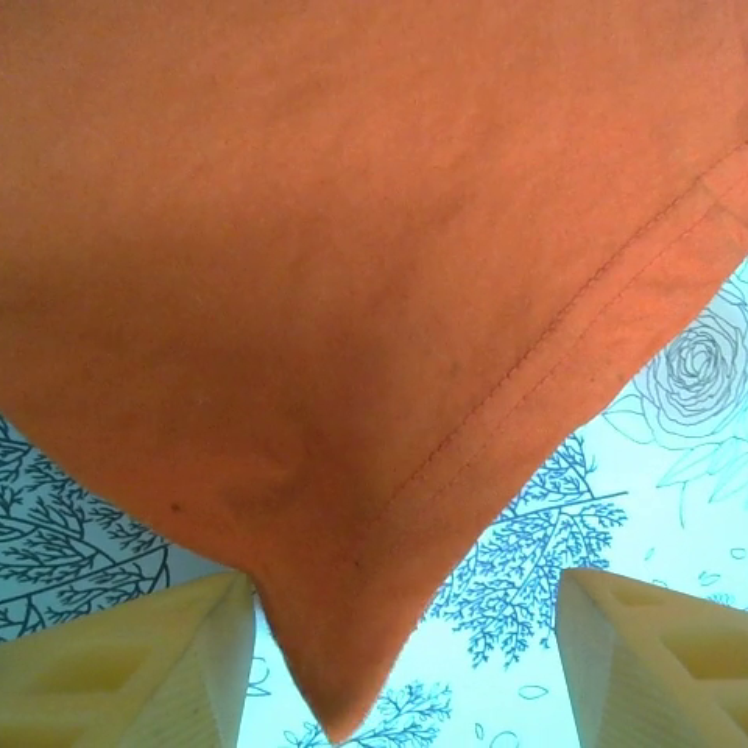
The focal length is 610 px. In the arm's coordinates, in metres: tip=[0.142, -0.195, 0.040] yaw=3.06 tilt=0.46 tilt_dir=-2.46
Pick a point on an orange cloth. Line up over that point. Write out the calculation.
Orange cloth: at (298, 268)
Where the gripper would land: (363, 539)
Gap right in the picture ≈ -0.010 m
Gap up in the picture ≈ 0.050 m
Picture right, in the arm's axes = (cos(yaw), sin(yaw)) = (cos(3.06), sin(3.06)) = (-0.997, 0.082)
Picture up, in the arm's axes = (-sin(yaw), cos(yaw)) = (-0.082, -0.997)
Move = gap right × picture right + gap up × picture up = -0.010 × (-0.997, 0.082) + 0.050 × (-0.082, -0.997) = (0.006, -0.051) m
Goal = tip + move = (0.142, -0.195) + (0.006, -0.051) = (0.148, -0.246) m
Distance to move = √(0.006² + (-0.051)²) = 0.051 m
Lined up to begin with (within 0.02 m)? 0.051 ≥ 0.02, so no
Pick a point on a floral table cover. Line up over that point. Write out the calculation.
Floral table cover: at (730, 479)
Where the gripper would land: (363, 539)
Gap right in the picture ≈ 0.094 m
Gap up in the picture ≈ -0.001 m
Picture right, in the arm's axes = (cos(yaw), sin(yaw)) = (cos(3.06), sin(3.06)) = (-0.997, 0.082)
Picture up, in the arm's axes = (-sin(yaw), cos(yaw)) = (-0.082, -0.997)
Move = gap right × picture right + gap up × picture up = 0.094 × (-0.997, 0.082) + (-0.001) × (-0.082, -0.997) = (-0.094, 0.009) m
Goal = tip + move = (0.142, -0.195) + (-0.094, 0.009) = (0.048, -0.186) m
Distance to move = √((-0.094)² + 0.009²) = 0.094 m
Lined up to begin with (within 0.02 m)? 0.094 ≥ 0.02, so no
